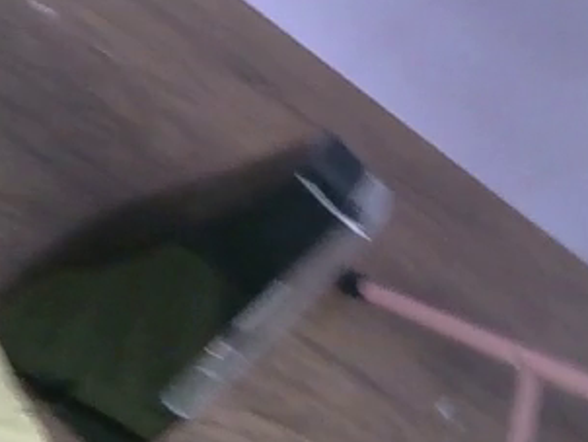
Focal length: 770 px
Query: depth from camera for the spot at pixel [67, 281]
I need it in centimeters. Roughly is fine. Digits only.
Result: 42
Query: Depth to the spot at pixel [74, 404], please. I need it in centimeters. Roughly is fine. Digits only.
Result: 39
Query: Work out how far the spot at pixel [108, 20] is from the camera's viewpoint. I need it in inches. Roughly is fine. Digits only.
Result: 21
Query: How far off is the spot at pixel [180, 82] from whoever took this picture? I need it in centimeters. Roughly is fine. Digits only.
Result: 56
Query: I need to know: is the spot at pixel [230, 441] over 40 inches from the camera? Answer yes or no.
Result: No
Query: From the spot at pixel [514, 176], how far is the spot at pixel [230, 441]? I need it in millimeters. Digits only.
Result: 477
